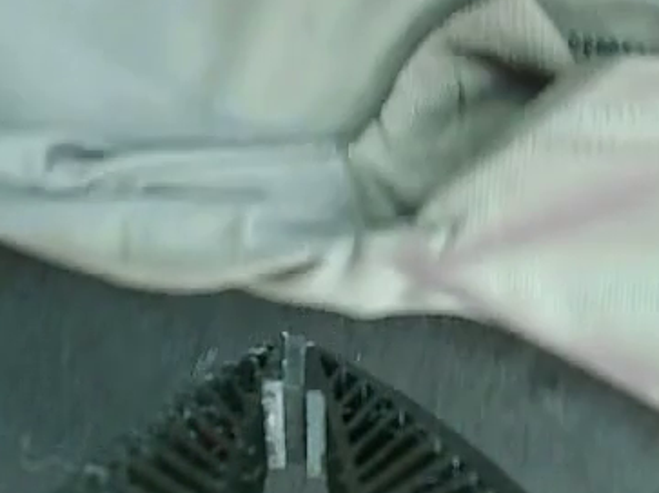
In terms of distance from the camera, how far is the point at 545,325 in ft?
0.574

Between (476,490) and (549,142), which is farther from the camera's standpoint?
(549,142)

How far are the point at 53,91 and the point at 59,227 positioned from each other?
2.9 centimetres

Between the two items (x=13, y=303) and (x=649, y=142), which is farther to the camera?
(x=13, y=303)

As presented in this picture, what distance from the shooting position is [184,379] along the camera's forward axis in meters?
0.214

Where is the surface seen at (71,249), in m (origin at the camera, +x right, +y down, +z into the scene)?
(-0.055, 0.001, 0.176)

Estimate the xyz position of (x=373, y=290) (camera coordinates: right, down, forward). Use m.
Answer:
(0.009, 0.010, 0.176)

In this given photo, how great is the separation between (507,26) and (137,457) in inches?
4.30

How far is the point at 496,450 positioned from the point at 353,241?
0.084 m

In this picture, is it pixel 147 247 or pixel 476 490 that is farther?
pixel 147 247

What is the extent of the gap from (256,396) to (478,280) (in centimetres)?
6.8

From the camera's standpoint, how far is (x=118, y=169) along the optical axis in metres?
0.173

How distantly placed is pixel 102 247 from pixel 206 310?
0.038 meters

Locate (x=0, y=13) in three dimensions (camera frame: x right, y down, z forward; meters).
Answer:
(-0.069, -0.049, 0.175)

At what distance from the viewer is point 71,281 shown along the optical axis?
20.4 cm

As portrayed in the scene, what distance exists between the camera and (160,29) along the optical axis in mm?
176

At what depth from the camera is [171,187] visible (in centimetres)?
17.5

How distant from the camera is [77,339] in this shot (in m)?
0.211

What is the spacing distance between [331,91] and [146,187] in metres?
0.044

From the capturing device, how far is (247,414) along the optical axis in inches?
4.47

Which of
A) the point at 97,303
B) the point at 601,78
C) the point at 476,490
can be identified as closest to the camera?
the point at 476,490

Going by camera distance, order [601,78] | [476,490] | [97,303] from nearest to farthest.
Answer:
[476,490] → [601,78] → [97,303]

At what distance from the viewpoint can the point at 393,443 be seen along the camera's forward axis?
0.108 meters
